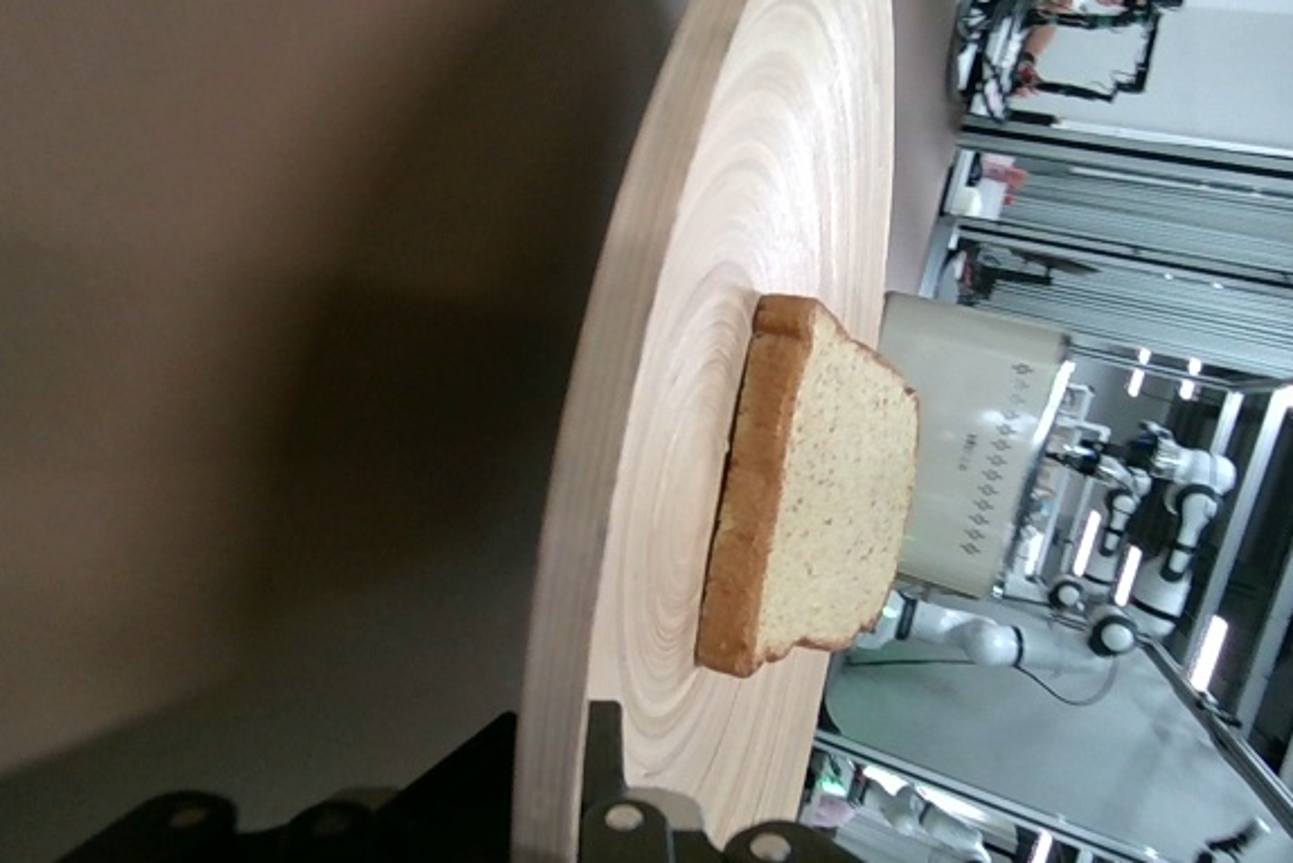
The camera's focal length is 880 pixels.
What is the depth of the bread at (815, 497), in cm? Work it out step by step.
Physical size: about 8.7 cm
Edges: (787, 652), (846, 331)
Size in the image = sqrt((846 - 787)^2 + (652 - 331)^2) = 326 px
Distance from the camera = focal length * physical size / size in the image = 880 * 8.7 / 326 = 23.5 cm
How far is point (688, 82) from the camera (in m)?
0.13
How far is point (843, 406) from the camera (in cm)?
23.7
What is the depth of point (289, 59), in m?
0.13
